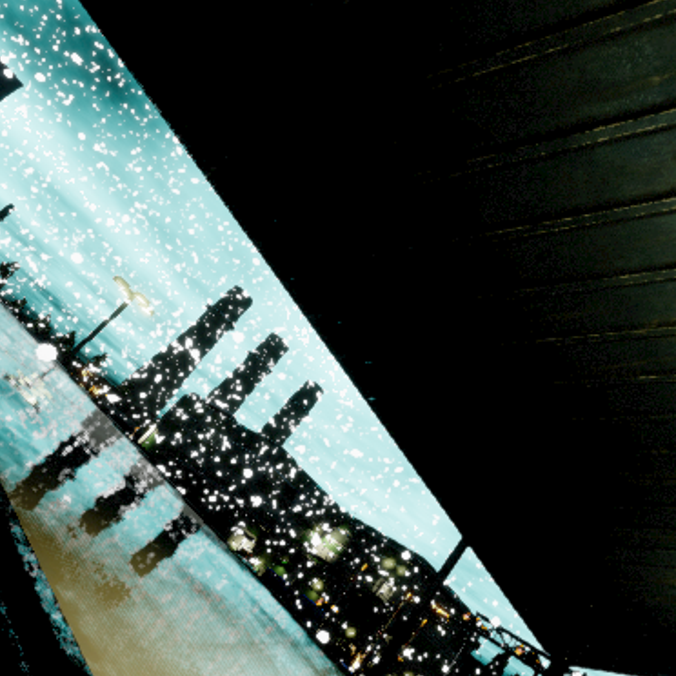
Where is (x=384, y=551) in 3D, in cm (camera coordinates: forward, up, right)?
(7197, -2788, 614)

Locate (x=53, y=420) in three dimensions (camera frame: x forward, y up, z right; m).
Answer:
(3.93, -0.56, -1.74)

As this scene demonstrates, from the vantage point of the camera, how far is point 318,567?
2841 inches

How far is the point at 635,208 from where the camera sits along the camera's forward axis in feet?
10.4

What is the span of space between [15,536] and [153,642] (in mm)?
454

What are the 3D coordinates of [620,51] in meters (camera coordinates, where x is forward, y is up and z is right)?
(2.73, 1.29, 1.31)

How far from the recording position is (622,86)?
2.81 meters

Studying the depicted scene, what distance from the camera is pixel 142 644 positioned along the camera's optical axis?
1.53 metres

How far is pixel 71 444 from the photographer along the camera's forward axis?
11.9ft

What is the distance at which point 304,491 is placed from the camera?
75.3 m

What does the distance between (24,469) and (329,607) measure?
41656 millimetres

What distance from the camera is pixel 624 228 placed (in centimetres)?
329

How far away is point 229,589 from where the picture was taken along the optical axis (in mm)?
3193

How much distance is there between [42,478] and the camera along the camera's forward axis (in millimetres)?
2374
